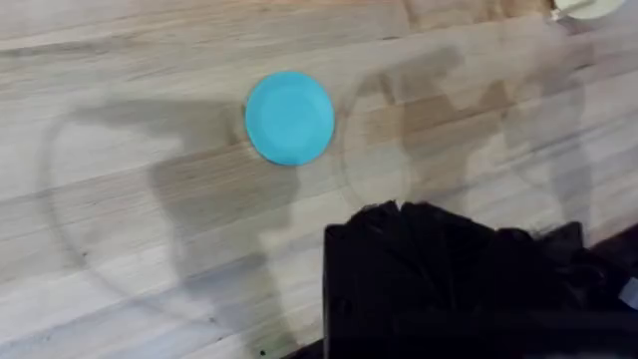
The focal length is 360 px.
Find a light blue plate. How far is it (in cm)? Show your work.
Position in the image: (289, 108)
Edges: (289, 72), (289, 165)
Size in the image = 165 - 72 = 93 px
True size: about 11.4 cm
Depth = focal length * true size / size in the image = 360 * 11.4 / 93 = 44.1 cm
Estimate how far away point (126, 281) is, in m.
0.405
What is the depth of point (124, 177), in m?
0.395
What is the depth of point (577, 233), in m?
0.676
